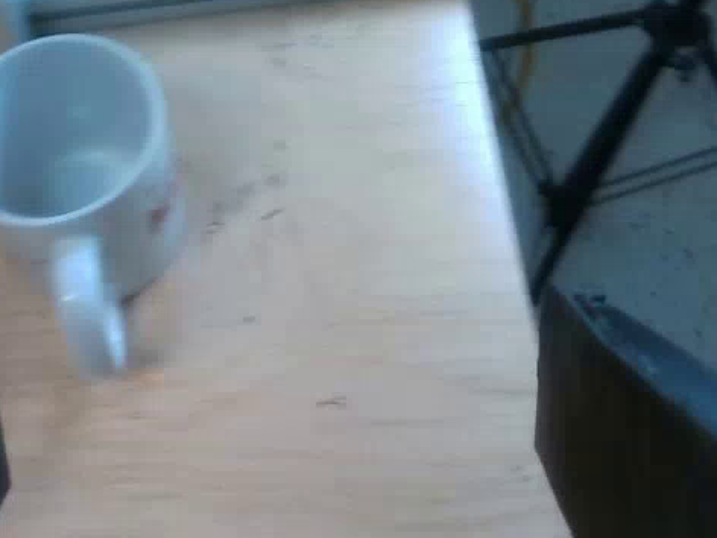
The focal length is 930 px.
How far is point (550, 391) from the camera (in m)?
0.105
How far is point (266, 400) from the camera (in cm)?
39.9
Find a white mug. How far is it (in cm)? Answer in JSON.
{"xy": [63, 136], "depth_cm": 41.5}
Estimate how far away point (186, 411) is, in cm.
39.9
